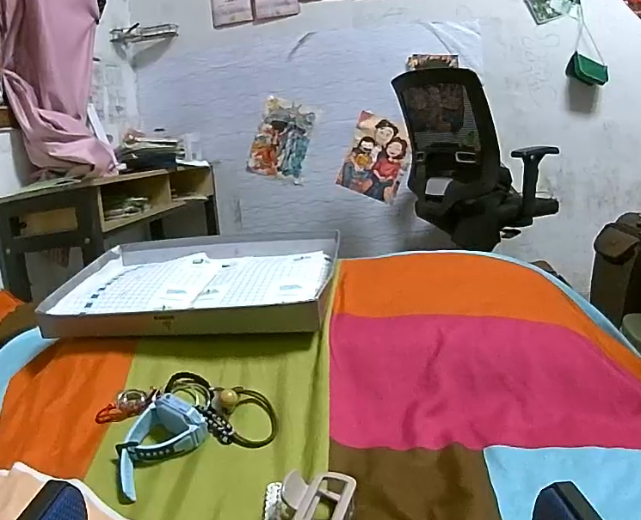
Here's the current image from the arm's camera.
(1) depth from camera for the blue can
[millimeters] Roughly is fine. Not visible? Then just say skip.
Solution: skip
(2) Estimate the camera's range to the beige hair clip. [millimeters] Roughly is fine. Not visible? Then just say skip.
Solution: 353 mm
(3) Give a pixel on a striped bedspread, and its distance along the optical axis in millimeters. Not visible? Then just say skip.
Solution: x=474, y=391, 475 mm
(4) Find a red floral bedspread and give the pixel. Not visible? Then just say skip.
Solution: skip
(5) Would the spot at x=482, y=111 be more than 900 mm from the camera in this shot? True or false?
Solution: True
(6) How far is the light-blue watch from me, looking through this camera? [millimeters] Roughly is fine. Not visible? Then just say skip.
Solution: 423 mm
(7) Where in the image can you see a shallow grey box? Not visible? Then just say skip.
Solution: x=181, y=318
